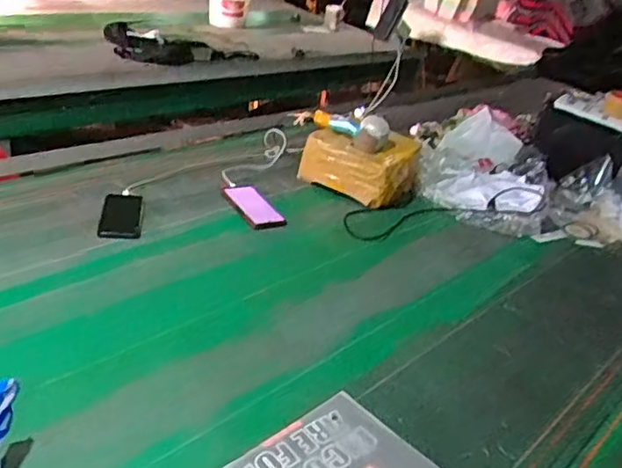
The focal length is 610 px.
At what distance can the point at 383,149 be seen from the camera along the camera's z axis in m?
1.42

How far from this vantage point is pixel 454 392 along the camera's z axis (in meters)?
0.87

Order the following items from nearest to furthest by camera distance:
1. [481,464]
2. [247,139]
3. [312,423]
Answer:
[312,423]
[481,464]
[247,139]

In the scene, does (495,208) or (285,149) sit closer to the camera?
(495,208)

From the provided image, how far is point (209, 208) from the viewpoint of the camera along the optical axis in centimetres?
130.7

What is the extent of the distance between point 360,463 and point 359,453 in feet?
0.05

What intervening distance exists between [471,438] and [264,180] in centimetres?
82.7

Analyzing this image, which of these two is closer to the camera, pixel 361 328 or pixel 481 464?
pixel 481 464

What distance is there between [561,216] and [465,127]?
0.51m

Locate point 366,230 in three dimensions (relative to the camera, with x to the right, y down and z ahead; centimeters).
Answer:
(12.3, -0.9, 135.1)

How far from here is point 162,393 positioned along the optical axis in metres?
0.85

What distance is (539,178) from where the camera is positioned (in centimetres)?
151.6

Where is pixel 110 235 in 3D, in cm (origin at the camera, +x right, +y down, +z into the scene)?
(-38.5, 0.3, 118.0)

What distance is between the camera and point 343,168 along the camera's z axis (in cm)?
142.1

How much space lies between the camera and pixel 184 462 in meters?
0.75

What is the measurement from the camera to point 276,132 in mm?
1563

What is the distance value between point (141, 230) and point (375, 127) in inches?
22.66

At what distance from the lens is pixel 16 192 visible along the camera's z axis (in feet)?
4.22

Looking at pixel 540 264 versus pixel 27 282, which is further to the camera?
pixel 540 264

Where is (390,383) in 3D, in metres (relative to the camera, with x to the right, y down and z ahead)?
(0.117, 0.218, 0.902)

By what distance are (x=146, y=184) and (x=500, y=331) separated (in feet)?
2.61

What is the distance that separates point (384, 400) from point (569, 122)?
1.06m

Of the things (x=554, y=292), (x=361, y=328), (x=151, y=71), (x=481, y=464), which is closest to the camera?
(x=481, y=464)
